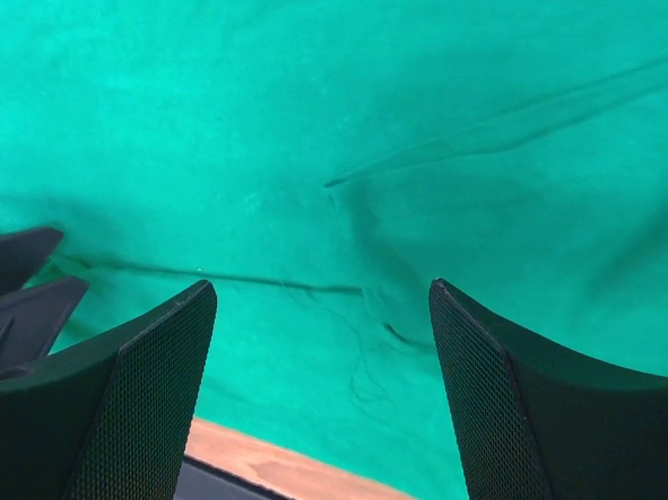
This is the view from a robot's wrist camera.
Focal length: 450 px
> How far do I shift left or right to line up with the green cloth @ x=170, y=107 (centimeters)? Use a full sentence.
I need to move sideways to line up with the green cloth @ x=170, y=107, and the move is 7.9 cm to the left.
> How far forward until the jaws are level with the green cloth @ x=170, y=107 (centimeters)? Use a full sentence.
To be level with the green cloth @ x=170, y=107, the gripper must still advance 11.4 cm.
